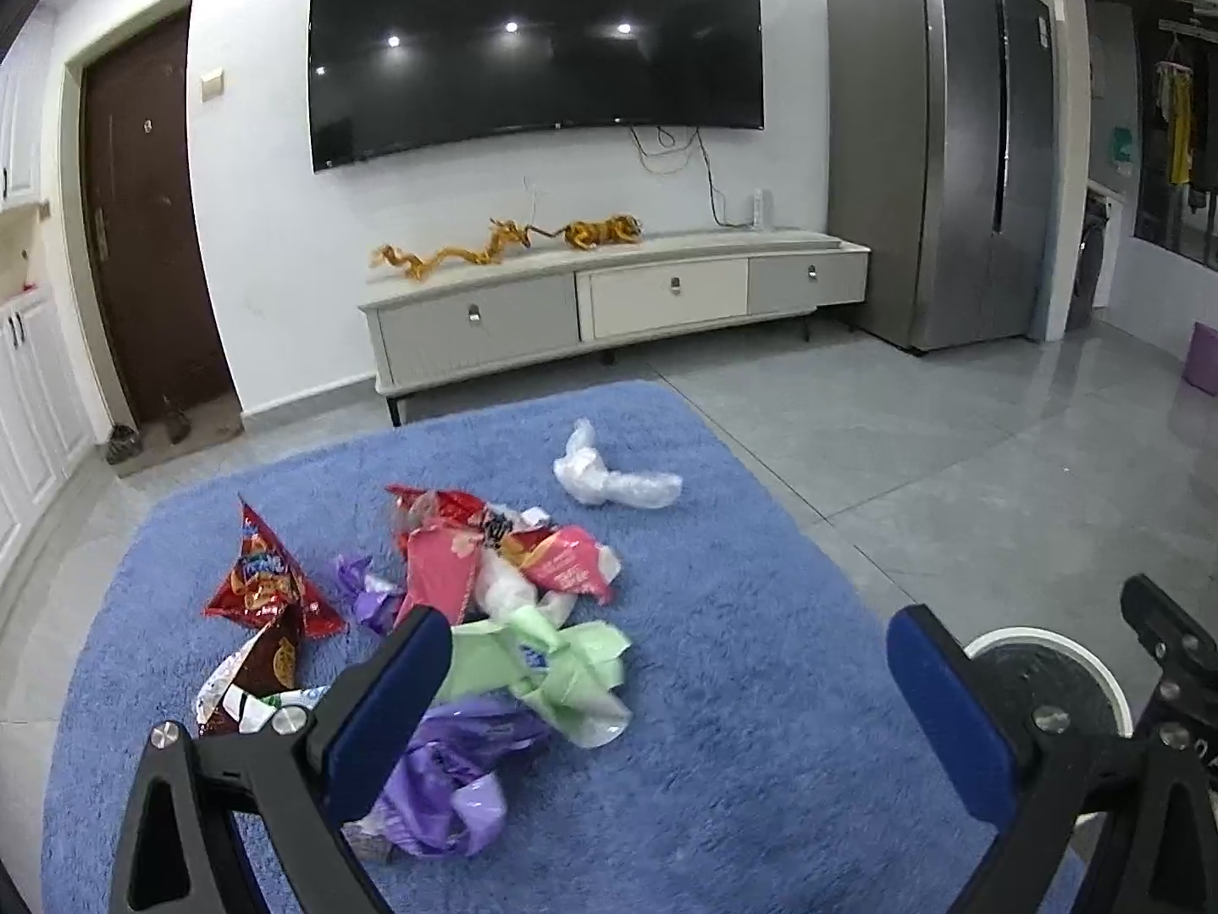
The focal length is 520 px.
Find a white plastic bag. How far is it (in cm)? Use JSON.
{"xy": [581, 471], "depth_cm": 33.9}
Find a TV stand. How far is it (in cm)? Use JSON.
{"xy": [534, 307], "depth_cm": 144.9}
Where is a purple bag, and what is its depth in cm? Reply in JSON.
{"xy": [458, 739], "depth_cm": 17.7}
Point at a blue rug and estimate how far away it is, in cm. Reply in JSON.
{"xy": [773, 823], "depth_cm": 17.0}
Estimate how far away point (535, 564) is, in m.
0.27
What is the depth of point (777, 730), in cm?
20.8
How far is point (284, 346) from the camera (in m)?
1.36
